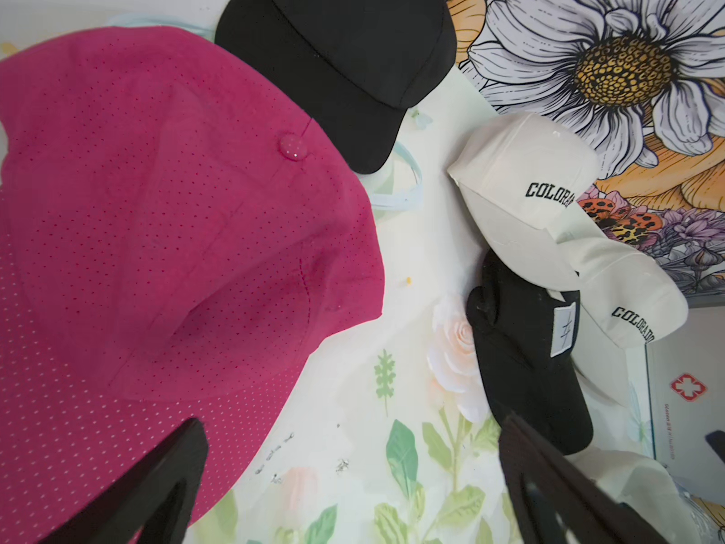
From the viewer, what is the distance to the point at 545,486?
3.03 inches

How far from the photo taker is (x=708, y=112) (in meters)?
0.380

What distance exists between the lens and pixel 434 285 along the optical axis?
0.308 meters

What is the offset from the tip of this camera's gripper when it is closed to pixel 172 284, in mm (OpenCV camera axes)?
(-73, -43, 22)

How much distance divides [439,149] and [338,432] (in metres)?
0.297

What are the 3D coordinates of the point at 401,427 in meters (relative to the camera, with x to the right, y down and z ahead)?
(0.032, 0.119, 0.254)

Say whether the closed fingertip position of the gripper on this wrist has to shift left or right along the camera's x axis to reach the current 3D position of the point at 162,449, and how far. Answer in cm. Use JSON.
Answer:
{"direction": "left", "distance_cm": 5.0}

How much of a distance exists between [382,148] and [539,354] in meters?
0.249

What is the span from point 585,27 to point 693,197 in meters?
0.326

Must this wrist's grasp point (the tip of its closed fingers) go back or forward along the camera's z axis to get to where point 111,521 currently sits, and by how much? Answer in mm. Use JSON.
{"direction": "back", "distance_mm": 36}

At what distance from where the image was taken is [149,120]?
15.4 centimetres

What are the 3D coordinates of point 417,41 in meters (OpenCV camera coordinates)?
(0.048, -0.189, 0.262)

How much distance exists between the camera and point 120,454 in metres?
0.138

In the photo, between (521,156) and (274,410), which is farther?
(521,156)

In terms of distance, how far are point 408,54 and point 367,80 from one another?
1.63 inches

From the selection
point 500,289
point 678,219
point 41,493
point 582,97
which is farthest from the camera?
point 678,219

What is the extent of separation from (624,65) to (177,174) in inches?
19.57

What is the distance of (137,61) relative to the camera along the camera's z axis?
0.505 feet

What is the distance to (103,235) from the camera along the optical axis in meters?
0.140

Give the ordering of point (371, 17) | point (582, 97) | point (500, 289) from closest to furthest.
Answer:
point (371, 17) < point (500, 289) < point (582, 97)

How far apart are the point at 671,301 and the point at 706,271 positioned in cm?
28.6

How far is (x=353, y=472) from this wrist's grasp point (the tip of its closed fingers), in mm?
157

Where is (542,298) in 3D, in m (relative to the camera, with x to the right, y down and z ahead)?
(0.180, 0.024, 0.310)

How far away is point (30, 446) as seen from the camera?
0.409 feet

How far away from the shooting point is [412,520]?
0.243 m

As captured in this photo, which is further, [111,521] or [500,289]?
[500,289]

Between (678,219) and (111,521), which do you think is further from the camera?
(678,219)
